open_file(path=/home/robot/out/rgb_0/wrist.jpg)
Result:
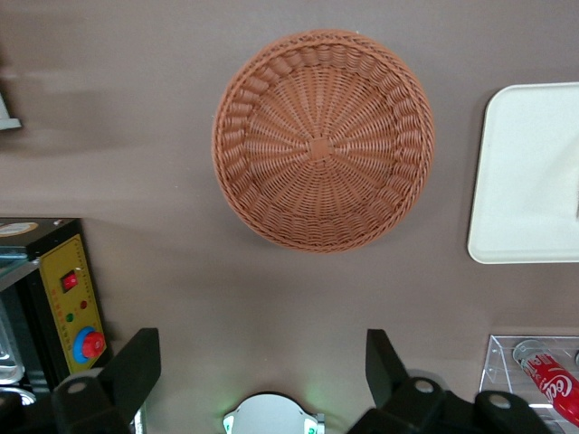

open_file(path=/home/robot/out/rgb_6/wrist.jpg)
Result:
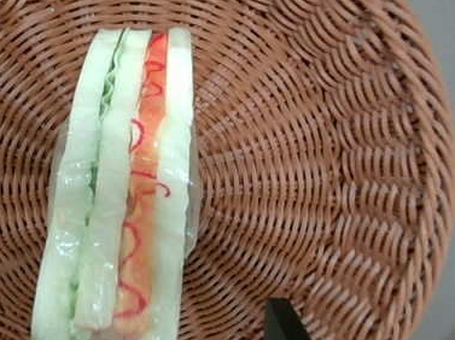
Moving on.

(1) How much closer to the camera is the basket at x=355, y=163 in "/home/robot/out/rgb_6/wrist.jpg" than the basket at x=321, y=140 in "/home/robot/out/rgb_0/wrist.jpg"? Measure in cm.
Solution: 25.4 centimetres
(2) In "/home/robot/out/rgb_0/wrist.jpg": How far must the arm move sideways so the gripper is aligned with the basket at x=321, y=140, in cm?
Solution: 5.7 centimetres to the right
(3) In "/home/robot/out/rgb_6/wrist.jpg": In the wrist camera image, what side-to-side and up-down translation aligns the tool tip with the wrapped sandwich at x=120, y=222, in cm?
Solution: 0.4 centimetres to the left / 2.9 centimetres up
